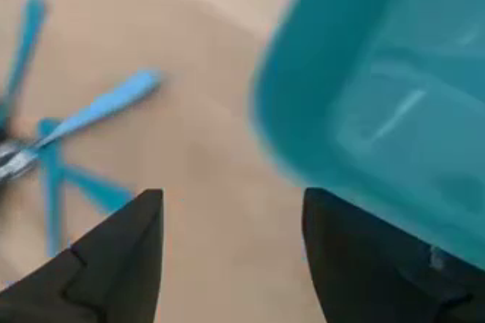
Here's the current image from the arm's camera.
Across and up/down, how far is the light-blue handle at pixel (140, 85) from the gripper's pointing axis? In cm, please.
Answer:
Move 4.1 centimeters left and 3.0 centimeters down.
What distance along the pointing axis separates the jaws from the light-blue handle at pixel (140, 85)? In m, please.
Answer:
Something like 0.208 meters.
